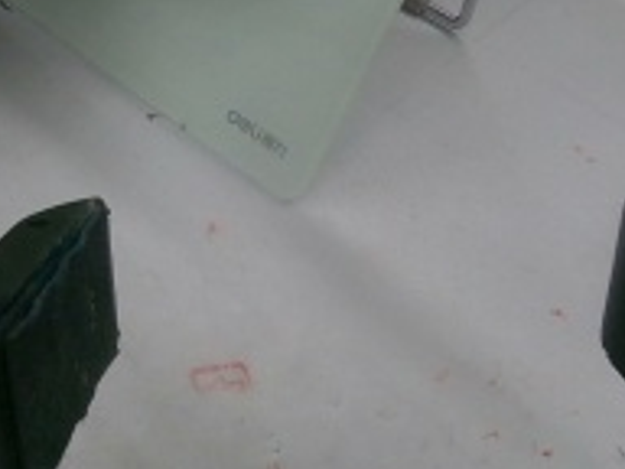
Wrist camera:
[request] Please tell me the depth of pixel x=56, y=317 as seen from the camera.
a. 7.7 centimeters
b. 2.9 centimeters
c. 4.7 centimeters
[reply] a.
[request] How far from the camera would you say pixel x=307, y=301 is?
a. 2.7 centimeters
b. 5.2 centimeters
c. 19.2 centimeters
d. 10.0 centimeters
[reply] c.
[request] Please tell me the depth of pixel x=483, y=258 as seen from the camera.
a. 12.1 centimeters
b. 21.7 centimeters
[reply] b.
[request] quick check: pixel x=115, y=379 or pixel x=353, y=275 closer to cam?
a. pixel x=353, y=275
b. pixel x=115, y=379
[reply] b.
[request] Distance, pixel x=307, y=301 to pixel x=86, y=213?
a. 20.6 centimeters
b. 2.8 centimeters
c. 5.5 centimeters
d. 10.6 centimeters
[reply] d.
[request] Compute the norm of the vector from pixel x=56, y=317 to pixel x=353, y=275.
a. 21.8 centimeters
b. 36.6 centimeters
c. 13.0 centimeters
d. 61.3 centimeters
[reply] c.
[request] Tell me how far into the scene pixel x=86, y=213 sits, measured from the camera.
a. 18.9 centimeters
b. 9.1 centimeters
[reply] b.
